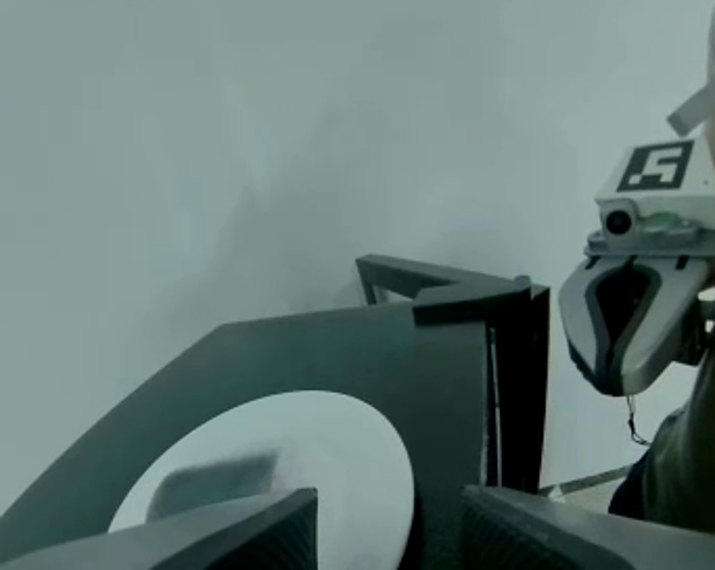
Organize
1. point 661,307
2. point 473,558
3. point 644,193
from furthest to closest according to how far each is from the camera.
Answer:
point 644,193 > point 661,307 > point 473,558

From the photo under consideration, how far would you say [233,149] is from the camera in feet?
1.88

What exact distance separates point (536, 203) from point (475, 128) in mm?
184

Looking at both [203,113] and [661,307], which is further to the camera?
[203,113]

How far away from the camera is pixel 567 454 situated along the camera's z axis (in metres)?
0.67

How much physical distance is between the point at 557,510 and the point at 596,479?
1.02 metres

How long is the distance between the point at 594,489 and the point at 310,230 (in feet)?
3.46

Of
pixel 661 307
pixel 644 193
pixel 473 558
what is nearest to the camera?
pixel 473 558

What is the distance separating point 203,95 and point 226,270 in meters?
0.34

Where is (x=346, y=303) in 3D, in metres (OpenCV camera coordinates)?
(-0.024, 0.038, 0.653)

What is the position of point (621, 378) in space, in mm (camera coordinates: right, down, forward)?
(124, 40, 114)

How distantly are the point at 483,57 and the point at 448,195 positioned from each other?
0.913 feet

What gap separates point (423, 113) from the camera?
553 mm

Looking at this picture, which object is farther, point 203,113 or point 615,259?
point 203,113

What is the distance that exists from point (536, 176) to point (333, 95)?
1.330ft

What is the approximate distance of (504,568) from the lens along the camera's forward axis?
54mm

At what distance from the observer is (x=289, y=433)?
0.431 ft

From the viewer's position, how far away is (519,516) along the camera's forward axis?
0.06m

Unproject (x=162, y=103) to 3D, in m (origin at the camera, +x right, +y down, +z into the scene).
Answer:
(-0.359, -0.344, 0.517)

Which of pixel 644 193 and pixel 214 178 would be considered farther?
pixel 214 178

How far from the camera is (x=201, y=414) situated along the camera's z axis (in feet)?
0.58

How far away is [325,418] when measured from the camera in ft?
0.42

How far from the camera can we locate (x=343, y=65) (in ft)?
1.76
